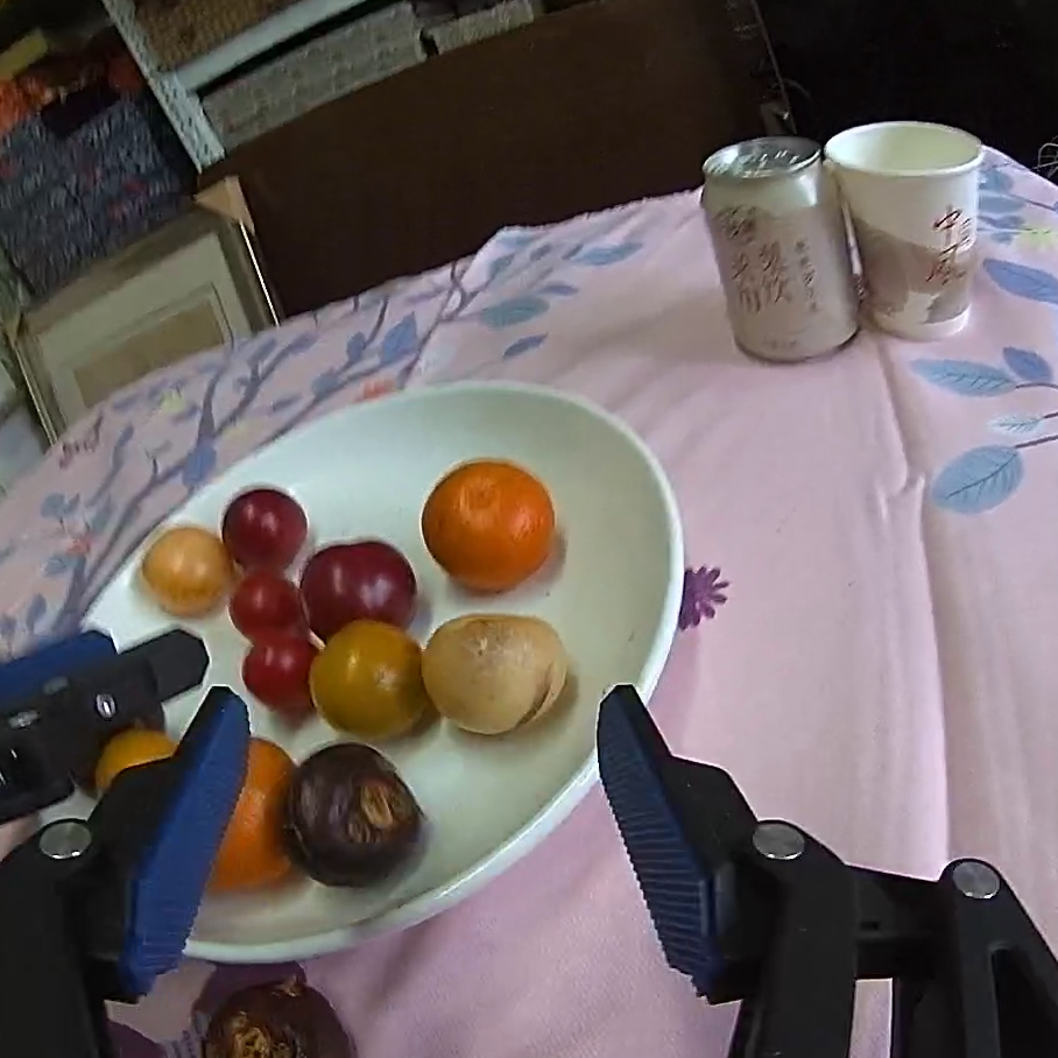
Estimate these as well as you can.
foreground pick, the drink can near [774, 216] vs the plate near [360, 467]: drink can
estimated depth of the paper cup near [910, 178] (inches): 8.1
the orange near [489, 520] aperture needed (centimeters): 4.4
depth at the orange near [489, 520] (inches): 9.2
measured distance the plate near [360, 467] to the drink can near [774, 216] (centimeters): 21.6
